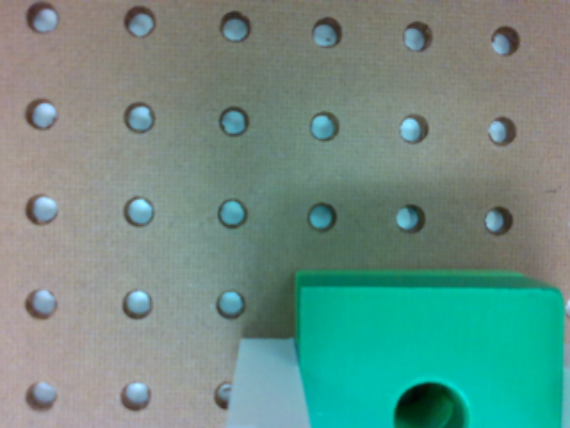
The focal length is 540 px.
Find the distance between the spot at column 189, row 214 and the camera. Give it in millimetres. Roughly is fine.
151

Determine whether the spot at column 374, row 371 or the spot at column 408, row 40 is closer to the camera.
spot at column 374, row 371

Find the distance between the spot at column 387, row 286 and the camera. Give it in millimetres. Roughly is fine.
132

Not the pixel distance, the real one: how far is the spot at column 207, row 395 from the spot at column 387, row 286 (millimetres)? Roughly is fine.
60

